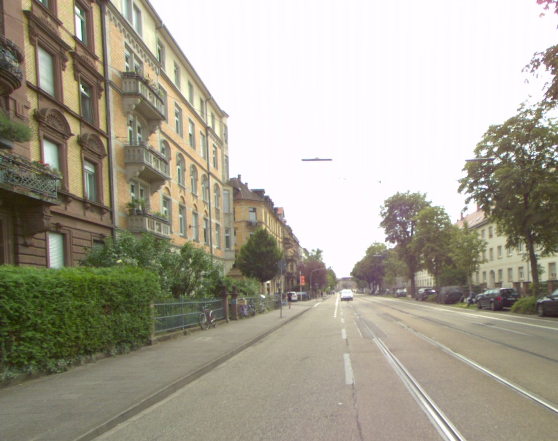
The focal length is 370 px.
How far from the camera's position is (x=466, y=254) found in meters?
28.2

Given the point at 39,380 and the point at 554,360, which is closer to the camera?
the point at 554,360

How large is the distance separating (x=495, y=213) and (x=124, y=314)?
19799mm

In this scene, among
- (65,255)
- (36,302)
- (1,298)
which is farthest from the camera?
(65,255)

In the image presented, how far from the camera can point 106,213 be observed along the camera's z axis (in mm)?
21755

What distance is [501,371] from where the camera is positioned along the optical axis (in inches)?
229

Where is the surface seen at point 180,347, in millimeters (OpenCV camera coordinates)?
(-2860, 3866, 11825)

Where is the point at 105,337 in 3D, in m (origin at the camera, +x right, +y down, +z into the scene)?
(-3.90, 2.78, 9.54)

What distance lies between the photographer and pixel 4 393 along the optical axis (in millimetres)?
6895

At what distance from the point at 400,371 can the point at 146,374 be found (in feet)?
17.1

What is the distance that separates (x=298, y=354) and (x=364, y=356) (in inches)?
78.0

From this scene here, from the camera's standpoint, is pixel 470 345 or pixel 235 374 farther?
pixel 470 345

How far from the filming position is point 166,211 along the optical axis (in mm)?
28950

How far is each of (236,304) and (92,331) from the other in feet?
37.3

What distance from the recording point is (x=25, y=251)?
16.3 meters

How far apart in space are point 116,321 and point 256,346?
4238 mm

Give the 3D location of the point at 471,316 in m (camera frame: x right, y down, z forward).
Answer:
(9.81, 4.70, 16.88)

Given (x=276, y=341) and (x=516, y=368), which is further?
(x=276, y=341)

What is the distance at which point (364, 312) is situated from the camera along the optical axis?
24609mm

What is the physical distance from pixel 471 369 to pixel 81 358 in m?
8.19

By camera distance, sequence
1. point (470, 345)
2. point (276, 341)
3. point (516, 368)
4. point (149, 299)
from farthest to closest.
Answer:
point (276, 341) → point (149, 299) → point (470, 345) → point (516, 368)

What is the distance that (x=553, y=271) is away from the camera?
30.6m

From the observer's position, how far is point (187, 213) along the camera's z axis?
31804 millimetres
